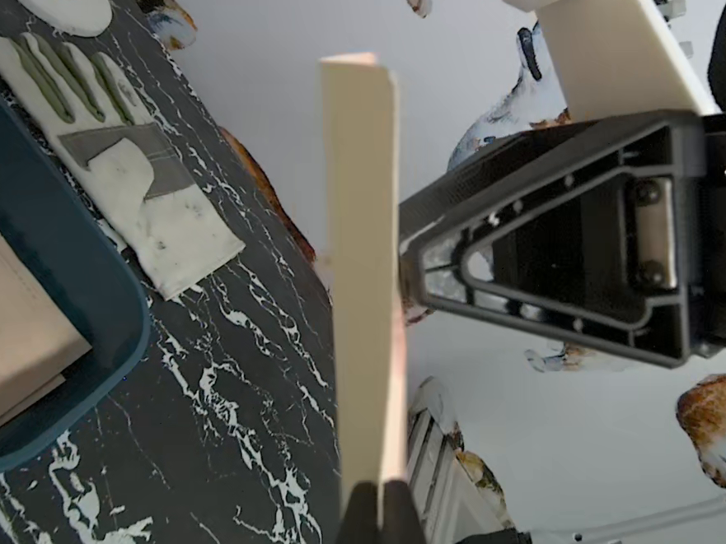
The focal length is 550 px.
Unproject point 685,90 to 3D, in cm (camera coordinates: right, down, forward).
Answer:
(9.4, -5.0, 15.3)

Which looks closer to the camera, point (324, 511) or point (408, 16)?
point (324, 511)

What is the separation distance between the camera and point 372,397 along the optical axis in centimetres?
8.8

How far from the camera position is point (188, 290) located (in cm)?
51.4

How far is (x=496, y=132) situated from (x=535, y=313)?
21.20 inches

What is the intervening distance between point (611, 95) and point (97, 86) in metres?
0.505

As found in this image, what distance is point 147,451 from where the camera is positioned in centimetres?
40.7

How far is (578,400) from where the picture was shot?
703mm

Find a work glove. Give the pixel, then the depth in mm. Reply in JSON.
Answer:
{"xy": [123, 169], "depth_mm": 504}

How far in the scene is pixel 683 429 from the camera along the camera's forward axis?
67.1cm

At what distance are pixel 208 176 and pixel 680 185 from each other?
1.806 feet

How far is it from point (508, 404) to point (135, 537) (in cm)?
49.1

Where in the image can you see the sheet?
(363, 272)

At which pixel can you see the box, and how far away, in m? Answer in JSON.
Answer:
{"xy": [87, 264], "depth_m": 0.378}

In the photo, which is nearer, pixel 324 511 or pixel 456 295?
pixel 456 295

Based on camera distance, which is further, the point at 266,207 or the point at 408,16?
the point at 266,207

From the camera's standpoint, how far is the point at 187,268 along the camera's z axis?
0.519 meters

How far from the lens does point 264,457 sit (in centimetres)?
49.2

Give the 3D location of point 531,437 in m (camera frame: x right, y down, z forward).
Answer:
(0.219, 0.197, 0.739)

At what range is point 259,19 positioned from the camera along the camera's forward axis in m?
0.697
